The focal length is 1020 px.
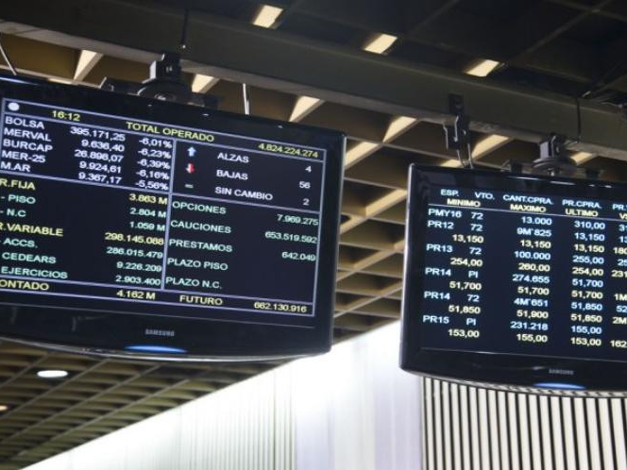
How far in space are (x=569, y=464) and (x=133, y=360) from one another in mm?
3534

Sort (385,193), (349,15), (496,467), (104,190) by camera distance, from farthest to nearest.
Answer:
(496,467) > (385,193) > (349,15) > (104,190)

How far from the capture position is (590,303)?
112 inches

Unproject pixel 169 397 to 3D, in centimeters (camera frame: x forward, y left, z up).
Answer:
(945, 133, -150)

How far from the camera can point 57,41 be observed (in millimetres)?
2716

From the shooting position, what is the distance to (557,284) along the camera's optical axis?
2.83m

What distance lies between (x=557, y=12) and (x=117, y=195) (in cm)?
168

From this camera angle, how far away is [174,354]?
248cm

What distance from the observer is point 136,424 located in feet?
34.9

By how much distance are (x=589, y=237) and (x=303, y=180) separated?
842mm

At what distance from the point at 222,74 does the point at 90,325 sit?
0.85 metres

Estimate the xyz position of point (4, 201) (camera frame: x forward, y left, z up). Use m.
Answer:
(2.41, 0.72, 0.08)

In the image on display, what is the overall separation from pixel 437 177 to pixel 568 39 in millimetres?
1164

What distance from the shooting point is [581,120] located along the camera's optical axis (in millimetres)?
3366

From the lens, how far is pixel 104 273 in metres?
2.45

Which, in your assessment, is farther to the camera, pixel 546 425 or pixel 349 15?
pixel 546 425

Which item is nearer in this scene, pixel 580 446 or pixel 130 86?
pixel 130 86

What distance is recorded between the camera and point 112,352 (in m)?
2.44

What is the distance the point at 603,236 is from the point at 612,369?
377 mm

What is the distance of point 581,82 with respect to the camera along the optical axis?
149 inches

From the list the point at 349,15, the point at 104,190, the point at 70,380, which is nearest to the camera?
the point at 104,190

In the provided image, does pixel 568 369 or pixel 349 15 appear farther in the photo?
pixel 349 15

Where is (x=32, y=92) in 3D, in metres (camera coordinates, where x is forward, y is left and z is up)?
(2.48, 0.68, 0.34)
